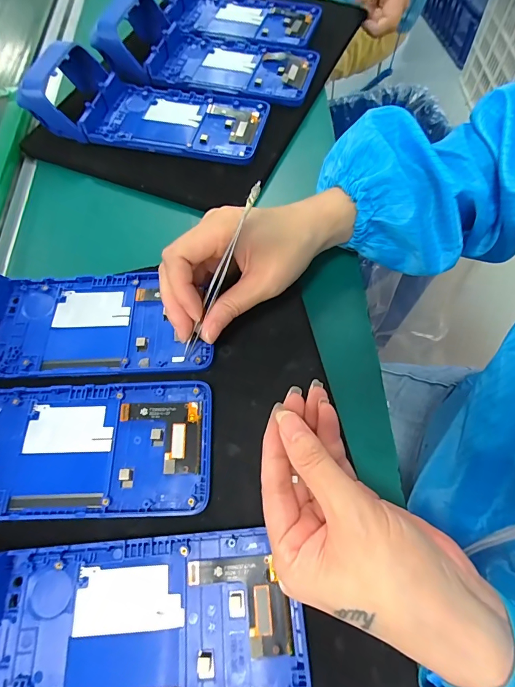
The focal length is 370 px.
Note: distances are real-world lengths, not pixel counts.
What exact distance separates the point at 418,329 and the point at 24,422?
2.016ft

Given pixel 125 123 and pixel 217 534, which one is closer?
pixel 217 534

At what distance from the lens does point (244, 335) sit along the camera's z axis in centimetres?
26.6

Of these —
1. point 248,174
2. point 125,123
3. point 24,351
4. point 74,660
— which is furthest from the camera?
point 125,123

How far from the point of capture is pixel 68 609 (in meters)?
0.196

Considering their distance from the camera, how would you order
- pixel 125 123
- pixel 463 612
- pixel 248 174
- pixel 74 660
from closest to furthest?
pixel 463 612, pixel 74 660, pixel 248 174, pixel 125 123

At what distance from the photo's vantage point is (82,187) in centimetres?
35.9

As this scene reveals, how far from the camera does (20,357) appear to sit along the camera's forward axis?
0.852 ft

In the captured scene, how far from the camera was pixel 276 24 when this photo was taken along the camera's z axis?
41.5 cm

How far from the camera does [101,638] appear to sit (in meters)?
0.191

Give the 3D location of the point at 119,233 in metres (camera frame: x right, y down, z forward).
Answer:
(-0.133, -0.105, 0.355)

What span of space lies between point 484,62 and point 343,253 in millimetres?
1705

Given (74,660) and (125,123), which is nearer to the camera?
(74,660)

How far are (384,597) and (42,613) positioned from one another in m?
0.178

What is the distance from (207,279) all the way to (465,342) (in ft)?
2.657

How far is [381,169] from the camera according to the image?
0.246 m

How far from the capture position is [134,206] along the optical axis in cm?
34.5

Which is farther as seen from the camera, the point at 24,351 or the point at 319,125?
the point at 319,125

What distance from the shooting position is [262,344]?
0.262 meters

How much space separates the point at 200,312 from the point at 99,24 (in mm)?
343

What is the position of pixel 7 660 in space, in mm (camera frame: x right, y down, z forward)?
(-129, 164, 190)

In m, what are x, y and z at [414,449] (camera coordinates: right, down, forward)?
(0.184, 0.125, 0.434)

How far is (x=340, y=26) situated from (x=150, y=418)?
49.3 cm
